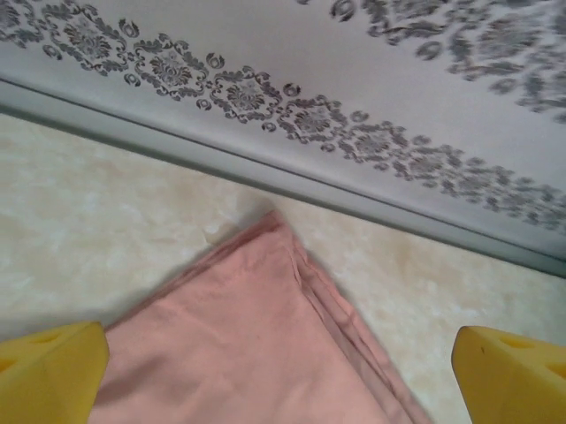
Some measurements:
The spot at <43, 46> sits 26 cm from the camera.
Of the spot at <424, 43> and the spot at <432, 155>, the more distant from the viewpoint is the spot at <432, 155>.
The spot at <88, 305> is at a depth of 27 cm.
Looking at the spot at <326, 393> and the spot at <433, 64>, what sits nearer the lens is the spot at <433, 64>.
The spot at <372, 387> has a depth from the camera of 33 cm.
